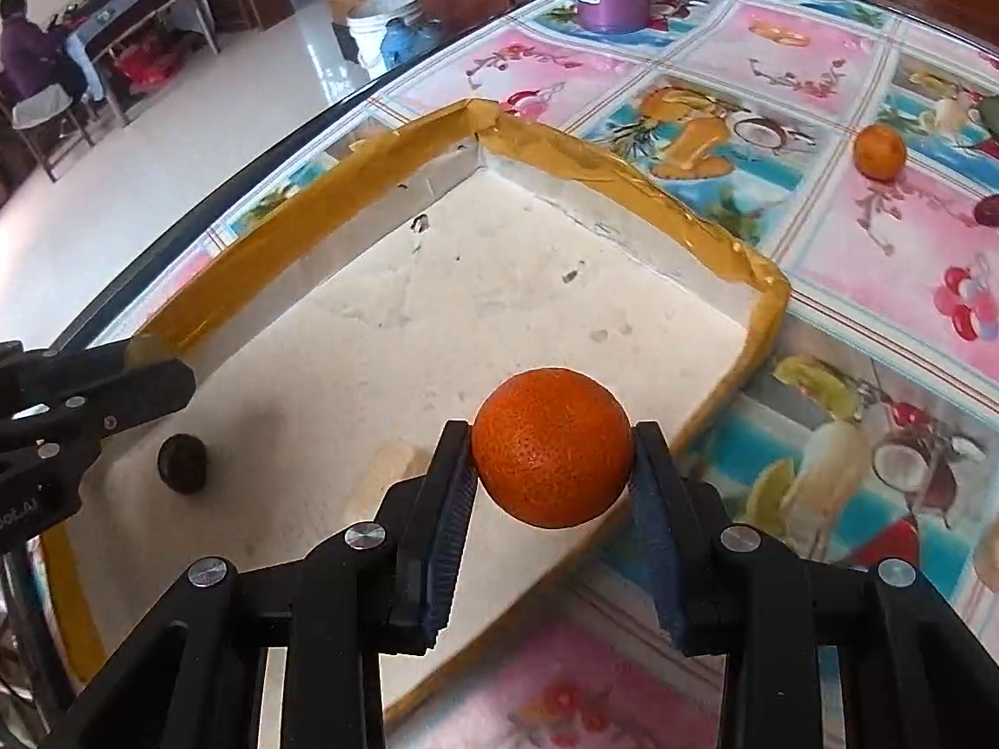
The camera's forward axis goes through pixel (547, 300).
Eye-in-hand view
What is the position of the round orange tangerine expressed in the camera frame? Axes: x right, y down, z forward. Answer in millimetres. Answer: 2, 28, 97
